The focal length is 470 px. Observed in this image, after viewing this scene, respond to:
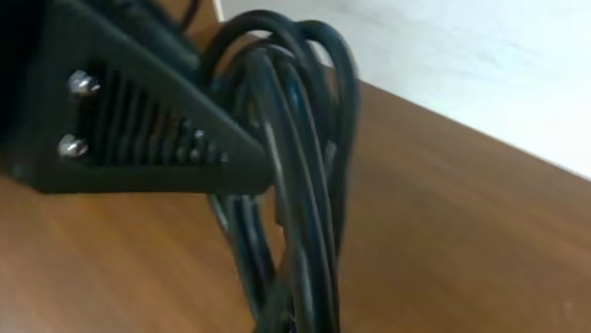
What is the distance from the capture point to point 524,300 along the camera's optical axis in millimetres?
469

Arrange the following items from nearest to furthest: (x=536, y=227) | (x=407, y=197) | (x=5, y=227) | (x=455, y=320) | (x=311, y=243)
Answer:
(x=311, y=243)
(x=455, y=320)
(x=536, y=227)
(x=407, y=197)
(x=5, y=227)

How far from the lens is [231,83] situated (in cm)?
15.2

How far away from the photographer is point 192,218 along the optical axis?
0.628 m

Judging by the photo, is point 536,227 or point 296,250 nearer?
point 296,250

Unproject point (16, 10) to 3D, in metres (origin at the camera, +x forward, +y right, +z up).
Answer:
(0.135, -0.076, 0.042)

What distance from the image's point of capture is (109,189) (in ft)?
0.520

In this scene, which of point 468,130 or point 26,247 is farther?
point 468,130

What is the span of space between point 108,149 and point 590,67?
0.549m

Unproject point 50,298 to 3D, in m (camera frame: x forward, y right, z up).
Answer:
(0.554, -0.281, -0.153)

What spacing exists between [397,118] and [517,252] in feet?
0.989

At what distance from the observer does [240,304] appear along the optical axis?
0.513 meters

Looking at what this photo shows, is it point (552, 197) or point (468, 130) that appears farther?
point (468, 130)

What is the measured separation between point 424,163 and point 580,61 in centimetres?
22.7

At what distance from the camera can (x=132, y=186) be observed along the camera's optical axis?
158 millimetres

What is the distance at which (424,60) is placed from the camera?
71.0 cm

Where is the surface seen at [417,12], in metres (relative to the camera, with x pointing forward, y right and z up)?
(0.678, 0.177, 0.221)

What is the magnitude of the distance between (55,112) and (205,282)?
1.383ft

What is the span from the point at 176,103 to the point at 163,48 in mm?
20

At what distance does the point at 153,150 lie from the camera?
0.156m

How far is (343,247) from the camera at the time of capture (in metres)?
0.555

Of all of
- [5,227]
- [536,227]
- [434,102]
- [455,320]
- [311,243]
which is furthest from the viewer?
[434,102]

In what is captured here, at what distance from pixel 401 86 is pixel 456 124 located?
0.115m
